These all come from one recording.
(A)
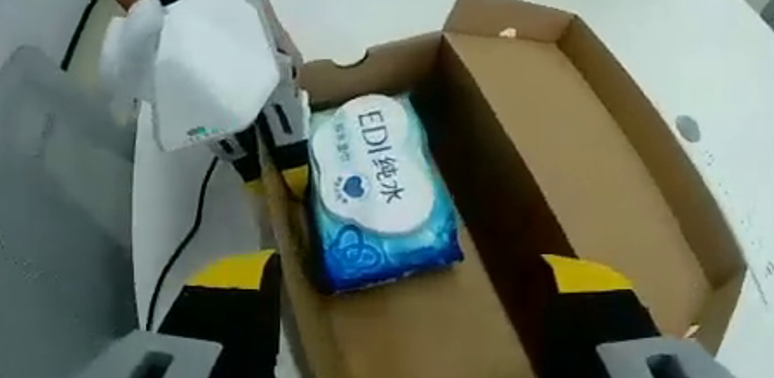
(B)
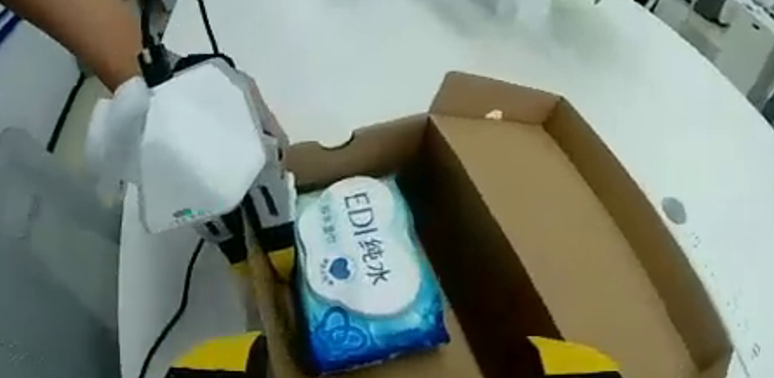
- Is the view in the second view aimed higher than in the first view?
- Yes
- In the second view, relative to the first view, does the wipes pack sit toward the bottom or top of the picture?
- Bottom
